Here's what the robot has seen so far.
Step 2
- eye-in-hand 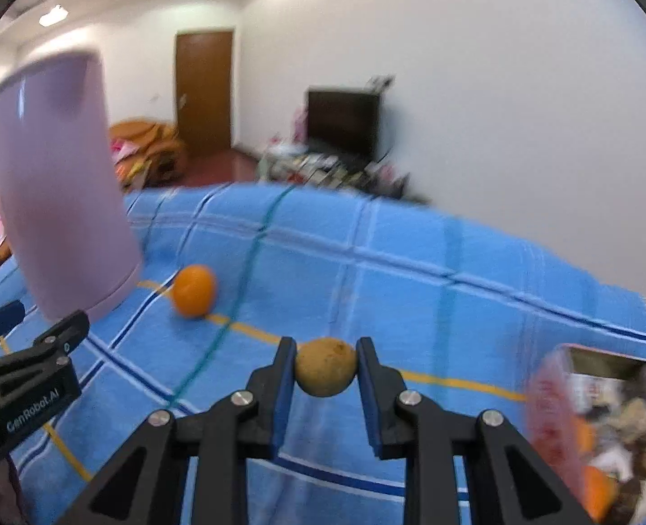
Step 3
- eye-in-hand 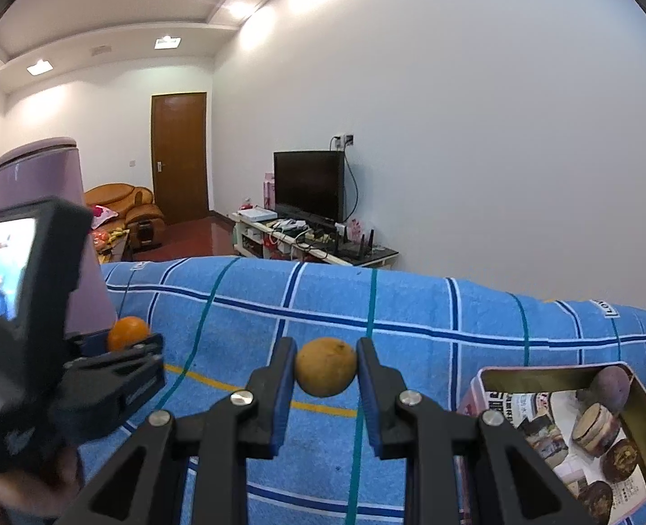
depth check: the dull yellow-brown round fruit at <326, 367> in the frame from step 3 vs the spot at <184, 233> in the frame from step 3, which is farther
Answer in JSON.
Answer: {"answer": "spot at <184, 233> in the frame from step 3"}
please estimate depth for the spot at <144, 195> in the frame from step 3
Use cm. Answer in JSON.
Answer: {"answer_cm": 307.2}
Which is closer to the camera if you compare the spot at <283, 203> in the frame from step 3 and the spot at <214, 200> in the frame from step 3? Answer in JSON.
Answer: {"answer": "spot at <283, 203> in the frame from step 3"}
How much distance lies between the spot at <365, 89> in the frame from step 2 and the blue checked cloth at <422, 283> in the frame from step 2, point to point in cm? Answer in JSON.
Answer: {"answer_cm": 174.1}
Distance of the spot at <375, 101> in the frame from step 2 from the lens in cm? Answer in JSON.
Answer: {"answer_cm": 136.5}
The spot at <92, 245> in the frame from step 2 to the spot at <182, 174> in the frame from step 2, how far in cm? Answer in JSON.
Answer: {"answer_cm": 320.7}
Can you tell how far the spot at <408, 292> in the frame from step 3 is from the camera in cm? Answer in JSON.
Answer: {"answer_cm": 24.7}
